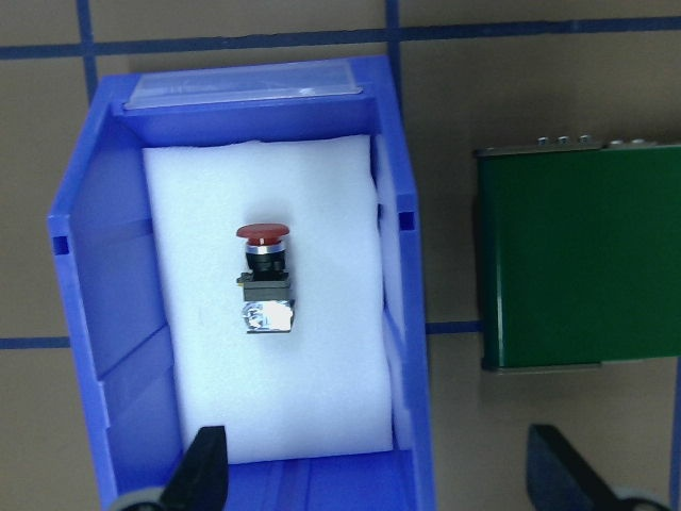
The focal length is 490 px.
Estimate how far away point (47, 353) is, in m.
0.422
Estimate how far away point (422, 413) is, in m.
0.285
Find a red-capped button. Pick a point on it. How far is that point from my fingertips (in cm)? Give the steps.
Where the fingertips would meet: pixel (381, 434), depth ≈ 16.0 cm
Red-capped button: pixel (261, 234), depth ≈ 34.2 cm
Forward = object depth − fingertip depth = 34.2 − 16.0 = 18.2 cm
Right of the fingertips ≈ -6.9 cm
Down from the fingertips ≈ -7.3 cm
Total distance = √(forward² + right² + down²) = √(18.2² + (-6.9)² + (-7.3)²) = 20.8 cm
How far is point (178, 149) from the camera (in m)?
0.366
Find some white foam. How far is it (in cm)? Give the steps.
Location: (303, 393)
Opposite edges: (257, 142), (282, 458)
Size in the image = √((282 − 257)² + (458 − 142)²) = 317 px
Physical size ≈ 25.0 cm
Distance from the camera = focal length × physical size ÷ size in the image = 490 × 25.0 ÷ 317 = 38.6 cm
